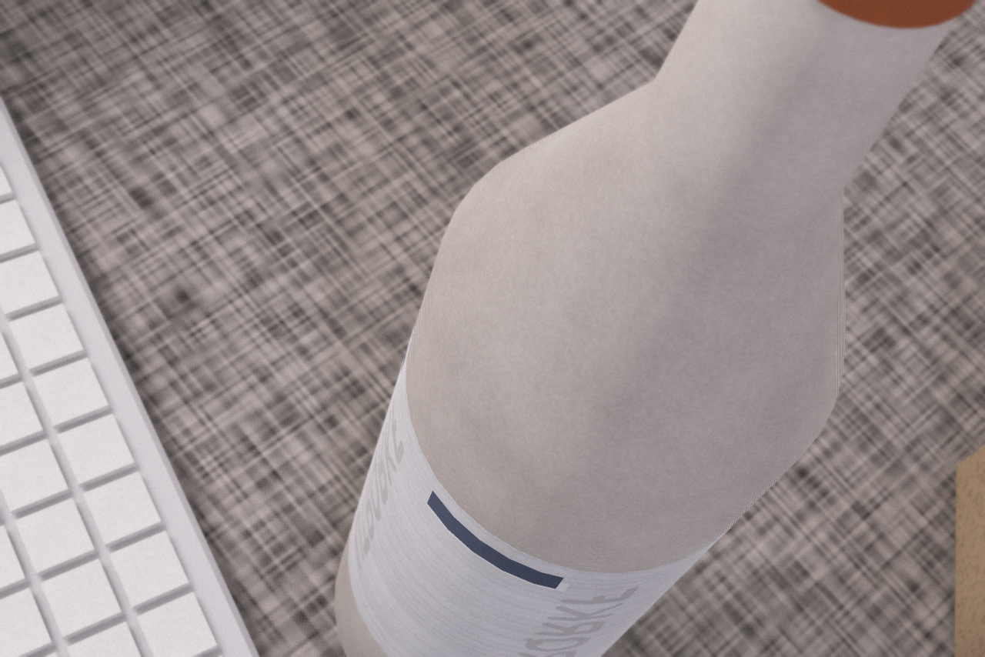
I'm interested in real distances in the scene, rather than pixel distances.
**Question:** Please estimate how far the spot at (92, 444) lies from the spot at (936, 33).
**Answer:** 292 mm

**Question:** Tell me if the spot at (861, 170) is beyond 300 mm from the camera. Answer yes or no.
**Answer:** Yes

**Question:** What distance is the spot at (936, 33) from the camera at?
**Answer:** 173 mm

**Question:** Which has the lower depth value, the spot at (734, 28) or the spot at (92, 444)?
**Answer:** The spot at (734, 28)

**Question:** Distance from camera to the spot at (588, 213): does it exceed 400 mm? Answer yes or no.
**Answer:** No

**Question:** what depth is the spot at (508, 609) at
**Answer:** 300 mm

